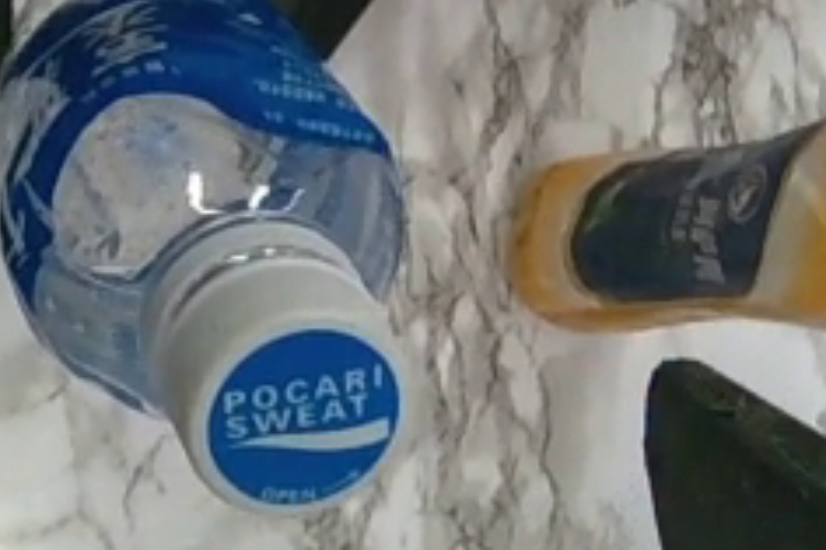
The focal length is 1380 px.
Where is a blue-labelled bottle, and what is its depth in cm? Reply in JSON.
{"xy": [197, 190], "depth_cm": 19.4}
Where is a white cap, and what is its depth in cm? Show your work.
Position in the image: (274, 359)
Endpoints: (203, 240), (350, 491)
Apparent size = √((350 - 203)² + (491 - 240)²) = 291 px
Real size ≈ 3.7 cm
Distance from the camera = focal length · real size / apparent size = 1380 · 3.7 / 291 = 17.5 cm
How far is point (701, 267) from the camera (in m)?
0.411
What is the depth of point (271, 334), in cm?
16.1
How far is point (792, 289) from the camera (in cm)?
37.6
